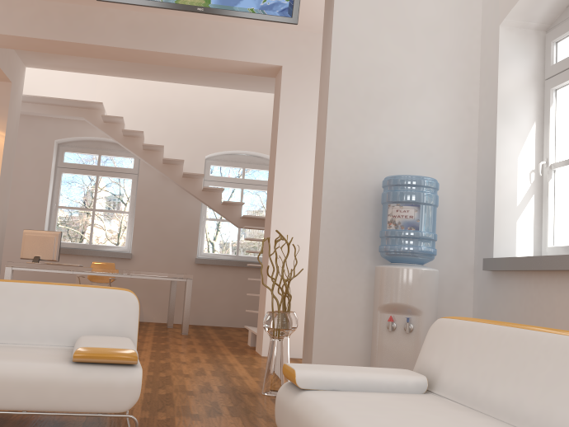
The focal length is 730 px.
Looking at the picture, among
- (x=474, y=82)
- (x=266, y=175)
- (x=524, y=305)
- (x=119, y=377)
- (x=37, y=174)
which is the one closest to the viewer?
(x=119, y=377)

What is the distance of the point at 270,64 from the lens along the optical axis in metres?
7.62

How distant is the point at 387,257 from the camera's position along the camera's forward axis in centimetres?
480

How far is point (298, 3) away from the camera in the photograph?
198 inches

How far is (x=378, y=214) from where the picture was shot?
5.12 m

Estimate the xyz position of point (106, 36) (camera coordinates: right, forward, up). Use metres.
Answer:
(-1.81, 7.35, 1.80)

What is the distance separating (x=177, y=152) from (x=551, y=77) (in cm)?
726

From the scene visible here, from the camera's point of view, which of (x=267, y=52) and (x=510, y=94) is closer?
(x=510, y=94)

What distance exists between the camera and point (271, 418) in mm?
4113

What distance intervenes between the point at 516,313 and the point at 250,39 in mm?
4293

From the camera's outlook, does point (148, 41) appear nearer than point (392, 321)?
No

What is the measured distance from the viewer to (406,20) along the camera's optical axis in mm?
5270

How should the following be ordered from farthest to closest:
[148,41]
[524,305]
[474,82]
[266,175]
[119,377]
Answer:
[266,175], [148,41], [474,82], [524,305], [119,377]

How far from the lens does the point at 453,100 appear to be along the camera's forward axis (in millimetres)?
5279

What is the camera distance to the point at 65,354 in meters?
3.35

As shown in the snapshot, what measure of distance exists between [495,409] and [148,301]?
9.10 meters

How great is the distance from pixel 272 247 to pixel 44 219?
4910 millimetres

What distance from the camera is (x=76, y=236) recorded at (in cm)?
1302

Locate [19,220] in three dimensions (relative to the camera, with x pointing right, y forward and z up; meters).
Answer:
(-3.95, 10.87, -0.10)

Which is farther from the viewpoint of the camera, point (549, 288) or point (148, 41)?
point (148, 41)

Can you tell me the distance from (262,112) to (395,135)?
6592 millimetres

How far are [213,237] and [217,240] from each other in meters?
0.09

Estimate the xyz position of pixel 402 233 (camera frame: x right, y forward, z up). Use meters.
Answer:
(0.75, 4.70, -0.13)
